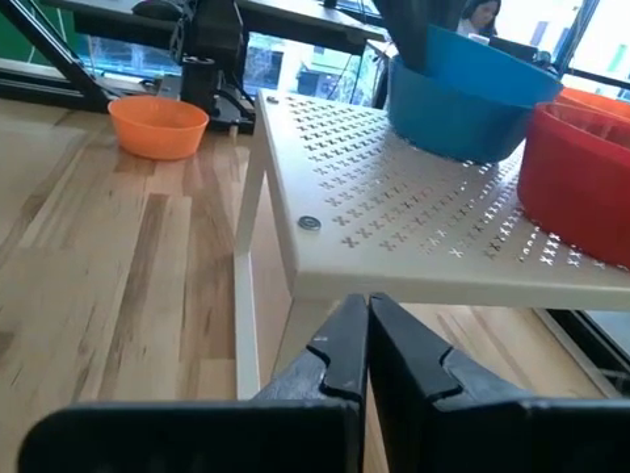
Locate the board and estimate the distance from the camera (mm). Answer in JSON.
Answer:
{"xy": [400, 209], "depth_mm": 199}

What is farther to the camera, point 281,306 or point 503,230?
point 281,306

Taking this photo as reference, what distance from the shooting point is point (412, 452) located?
6.7 cm

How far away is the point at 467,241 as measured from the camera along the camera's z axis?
0.187 m

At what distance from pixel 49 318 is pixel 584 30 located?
4059mm

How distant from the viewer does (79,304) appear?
31.2cm

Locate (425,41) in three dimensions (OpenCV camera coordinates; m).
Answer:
(0.069, -0.122, 0.263)

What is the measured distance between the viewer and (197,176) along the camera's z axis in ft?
1.697

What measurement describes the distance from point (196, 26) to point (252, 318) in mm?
413

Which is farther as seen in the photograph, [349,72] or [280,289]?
[349,72]

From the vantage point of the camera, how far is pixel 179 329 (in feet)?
1.025

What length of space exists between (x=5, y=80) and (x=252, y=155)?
465 millimetres

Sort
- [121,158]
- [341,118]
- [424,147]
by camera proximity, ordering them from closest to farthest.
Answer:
[424,147], [341,118], [121,158]

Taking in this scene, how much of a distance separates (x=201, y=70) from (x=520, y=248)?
0.544 m

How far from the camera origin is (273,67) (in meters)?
3.055

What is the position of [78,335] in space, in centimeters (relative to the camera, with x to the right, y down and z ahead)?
(-15.8, 6.6, 28.8)

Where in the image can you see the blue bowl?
(469, 87)

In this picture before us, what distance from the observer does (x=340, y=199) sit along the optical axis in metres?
0.194

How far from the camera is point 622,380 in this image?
355 millimetres
